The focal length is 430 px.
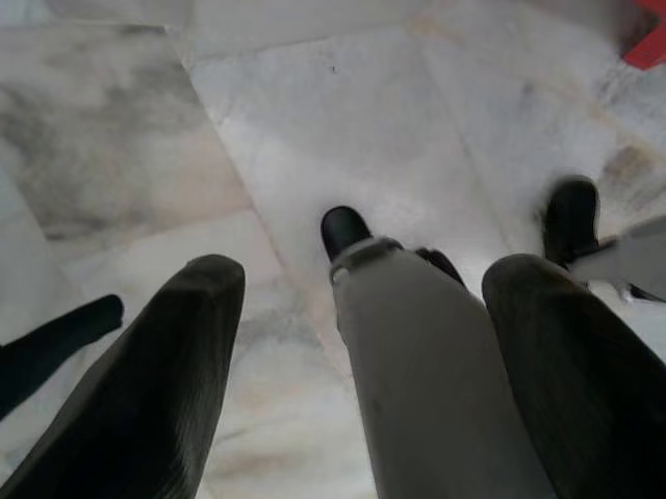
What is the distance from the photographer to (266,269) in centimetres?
63.2

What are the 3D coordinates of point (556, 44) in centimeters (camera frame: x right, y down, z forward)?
(31.2, -29.4, 60.1)

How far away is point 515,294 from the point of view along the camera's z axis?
85mm

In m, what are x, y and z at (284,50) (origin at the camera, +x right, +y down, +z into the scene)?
(-0.076, -0.285, 0.603)

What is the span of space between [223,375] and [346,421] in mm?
614

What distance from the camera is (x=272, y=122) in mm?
612

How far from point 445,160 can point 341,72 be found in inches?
7.74

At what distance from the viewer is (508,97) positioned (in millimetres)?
608

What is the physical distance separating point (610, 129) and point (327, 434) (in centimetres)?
62.1

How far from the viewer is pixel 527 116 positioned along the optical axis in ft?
2.005

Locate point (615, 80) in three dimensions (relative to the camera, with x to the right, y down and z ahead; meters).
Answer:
(0.399, -0.244, 0.606)

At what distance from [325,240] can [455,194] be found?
0.202m

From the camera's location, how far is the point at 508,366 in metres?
0.085

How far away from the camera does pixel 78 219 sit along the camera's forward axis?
0.630 m

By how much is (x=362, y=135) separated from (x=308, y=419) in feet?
1.434

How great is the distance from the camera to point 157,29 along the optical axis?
60.2 cm

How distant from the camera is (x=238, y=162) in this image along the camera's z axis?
61.8 centimetres

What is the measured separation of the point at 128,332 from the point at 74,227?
2.201 ft
